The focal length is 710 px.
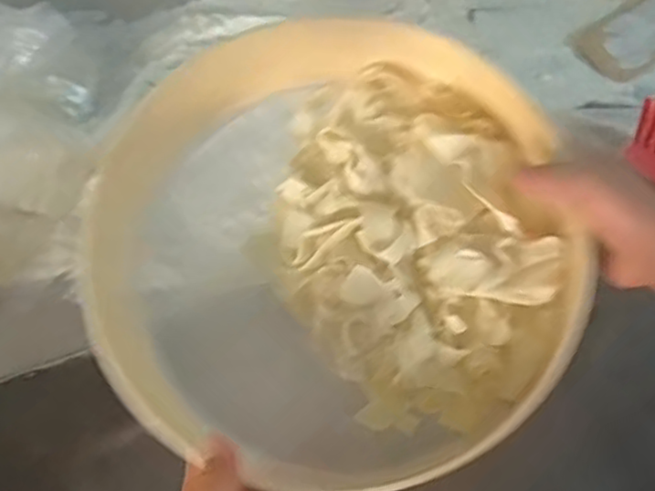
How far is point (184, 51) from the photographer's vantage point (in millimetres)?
780

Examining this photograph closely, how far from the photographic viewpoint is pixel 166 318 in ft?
1.642

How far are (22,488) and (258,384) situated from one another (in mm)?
236

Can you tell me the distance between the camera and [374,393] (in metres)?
0.455

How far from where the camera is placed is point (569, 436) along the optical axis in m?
0.577

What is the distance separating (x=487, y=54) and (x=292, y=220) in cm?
35.1

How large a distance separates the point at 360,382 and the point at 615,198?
0.197m

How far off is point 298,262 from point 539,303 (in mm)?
162

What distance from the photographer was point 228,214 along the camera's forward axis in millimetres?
696

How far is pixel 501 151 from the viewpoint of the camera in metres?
0.487

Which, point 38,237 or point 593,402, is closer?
point 593,402

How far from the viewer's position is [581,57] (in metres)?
0.703

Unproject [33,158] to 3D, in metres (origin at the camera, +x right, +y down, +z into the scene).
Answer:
(-0.244, -0.073, 0.672)

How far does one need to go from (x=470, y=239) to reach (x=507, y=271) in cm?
3.1

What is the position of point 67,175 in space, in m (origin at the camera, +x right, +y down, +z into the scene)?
(-0.225, -0.061, 0.694)

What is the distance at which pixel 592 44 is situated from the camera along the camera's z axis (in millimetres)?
709

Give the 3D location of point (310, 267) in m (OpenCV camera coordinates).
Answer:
(-0.009, 0.015, 0.476)

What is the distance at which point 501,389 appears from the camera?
444 millimetres

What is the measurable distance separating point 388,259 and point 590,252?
0.128m
